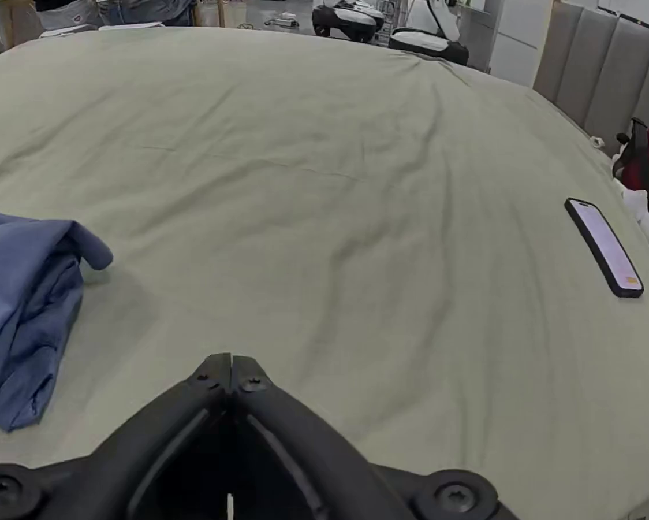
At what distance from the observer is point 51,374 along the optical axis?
0.436ft

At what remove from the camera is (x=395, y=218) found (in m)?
0.29

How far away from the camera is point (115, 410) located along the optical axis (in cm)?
13.8

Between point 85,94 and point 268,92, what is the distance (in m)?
0.30

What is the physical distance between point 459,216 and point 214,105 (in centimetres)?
33.5

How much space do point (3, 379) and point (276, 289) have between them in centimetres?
17.8

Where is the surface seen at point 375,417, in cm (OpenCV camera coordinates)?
(3.1, 8.6, 17.2)

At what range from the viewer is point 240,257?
22.7cm

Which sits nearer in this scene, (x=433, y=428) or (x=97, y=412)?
(x=97, y=412)

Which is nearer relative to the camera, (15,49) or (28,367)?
(28,367)

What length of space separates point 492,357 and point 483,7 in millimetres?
3598

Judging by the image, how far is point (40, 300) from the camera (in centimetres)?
14.2

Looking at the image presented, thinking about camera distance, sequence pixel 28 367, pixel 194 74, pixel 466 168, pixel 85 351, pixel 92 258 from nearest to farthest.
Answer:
pixel 28 367
pixel 85 351
pixel 92 258
pixel 466 168
pixel 194 74

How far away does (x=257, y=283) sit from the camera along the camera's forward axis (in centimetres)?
21.5

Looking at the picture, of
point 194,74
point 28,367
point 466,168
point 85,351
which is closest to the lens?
point 28,367

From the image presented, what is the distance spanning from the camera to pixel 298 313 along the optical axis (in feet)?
0.68

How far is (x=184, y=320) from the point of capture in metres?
0.18

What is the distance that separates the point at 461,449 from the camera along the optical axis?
16.6cm

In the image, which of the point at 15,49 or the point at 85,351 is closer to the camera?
the point at 85,351

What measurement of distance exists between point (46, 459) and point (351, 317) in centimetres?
19.6

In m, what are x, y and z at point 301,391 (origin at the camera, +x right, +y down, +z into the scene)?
(-0.010, 0.072, 0.173)

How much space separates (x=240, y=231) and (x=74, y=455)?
0.19 metres

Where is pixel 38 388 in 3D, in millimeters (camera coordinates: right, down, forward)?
(-148, 80, 125)
